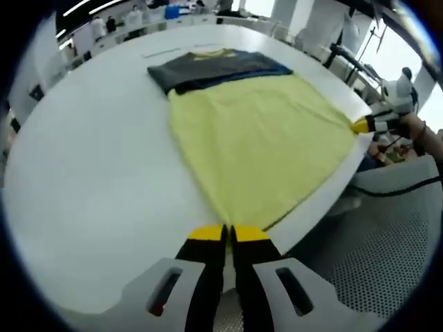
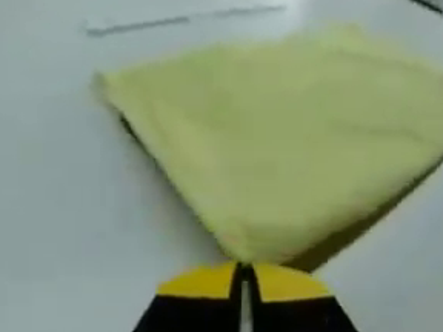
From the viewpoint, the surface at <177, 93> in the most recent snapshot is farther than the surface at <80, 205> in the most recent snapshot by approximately eight centimetres.
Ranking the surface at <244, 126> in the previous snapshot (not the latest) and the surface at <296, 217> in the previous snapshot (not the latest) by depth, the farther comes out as the surface at <244, 126> in the previous snapshot (not the latest).
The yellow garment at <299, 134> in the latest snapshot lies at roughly twenty-two centimetres from the camera.
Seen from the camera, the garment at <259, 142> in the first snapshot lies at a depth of nineteen centimetres.
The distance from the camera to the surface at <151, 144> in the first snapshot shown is seventeen centimetres.
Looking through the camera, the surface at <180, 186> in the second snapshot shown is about eighteen centimetres away.
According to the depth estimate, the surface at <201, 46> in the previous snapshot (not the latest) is thirty-eight centimetres from the camera.
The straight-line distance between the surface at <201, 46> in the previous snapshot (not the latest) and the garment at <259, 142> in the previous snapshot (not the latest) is forty-three centimetres.
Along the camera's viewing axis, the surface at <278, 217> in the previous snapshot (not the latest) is fourteen centimetres out.
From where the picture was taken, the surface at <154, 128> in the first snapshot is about eighteen centimetres away.
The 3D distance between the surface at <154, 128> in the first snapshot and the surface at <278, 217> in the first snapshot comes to nineteen centimetres.
